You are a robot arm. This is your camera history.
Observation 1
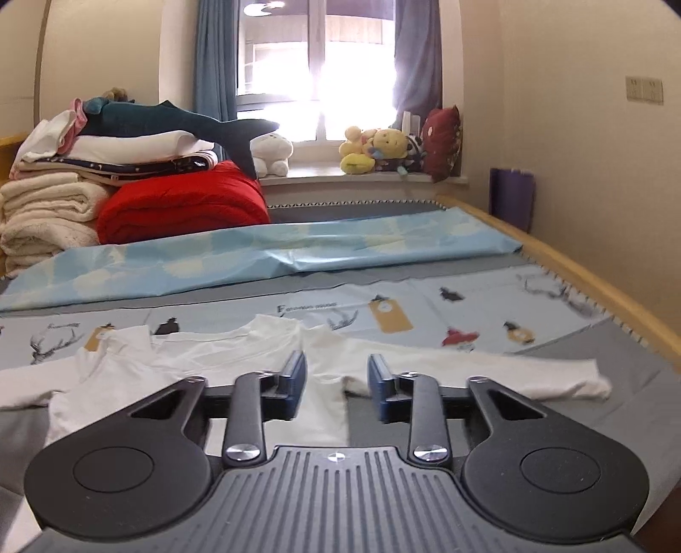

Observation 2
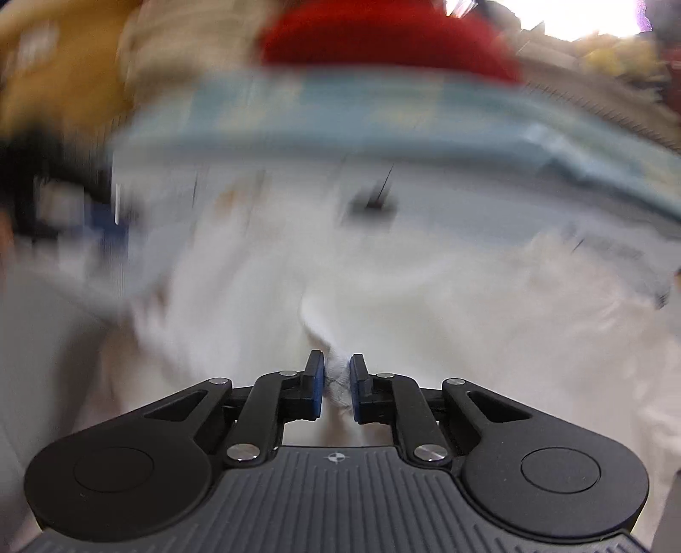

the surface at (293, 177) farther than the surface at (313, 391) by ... 13 inches
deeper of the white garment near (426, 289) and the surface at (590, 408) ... the white garment near (426, 289)
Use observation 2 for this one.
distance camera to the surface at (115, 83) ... 29 inches
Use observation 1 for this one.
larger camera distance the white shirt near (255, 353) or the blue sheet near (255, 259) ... the blue sheet
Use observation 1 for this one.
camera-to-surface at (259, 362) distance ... 20 inches
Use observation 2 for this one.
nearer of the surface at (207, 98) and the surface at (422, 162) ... the surface at (422, 162)
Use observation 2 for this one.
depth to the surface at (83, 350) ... 10 inches
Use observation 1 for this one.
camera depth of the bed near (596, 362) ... 18 inches
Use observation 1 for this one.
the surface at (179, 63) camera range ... 51 inches
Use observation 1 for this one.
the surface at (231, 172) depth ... 39 inches
